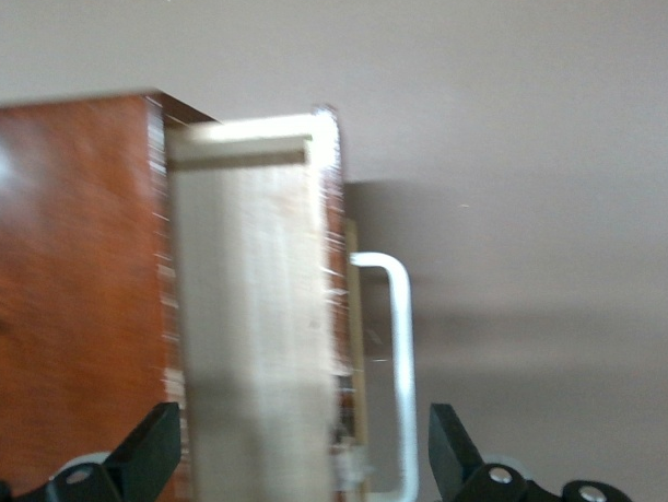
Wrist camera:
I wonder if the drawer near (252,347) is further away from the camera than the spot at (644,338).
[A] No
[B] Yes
A
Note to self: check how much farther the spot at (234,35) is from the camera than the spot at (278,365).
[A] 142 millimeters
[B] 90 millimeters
A
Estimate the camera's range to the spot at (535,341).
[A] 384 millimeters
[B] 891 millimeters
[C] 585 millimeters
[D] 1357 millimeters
A
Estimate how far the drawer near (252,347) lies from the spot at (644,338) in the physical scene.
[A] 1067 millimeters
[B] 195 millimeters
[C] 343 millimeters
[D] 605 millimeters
C
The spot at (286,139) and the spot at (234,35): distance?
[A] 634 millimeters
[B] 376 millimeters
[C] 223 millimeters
C
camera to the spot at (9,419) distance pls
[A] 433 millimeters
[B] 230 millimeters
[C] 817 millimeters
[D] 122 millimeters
B
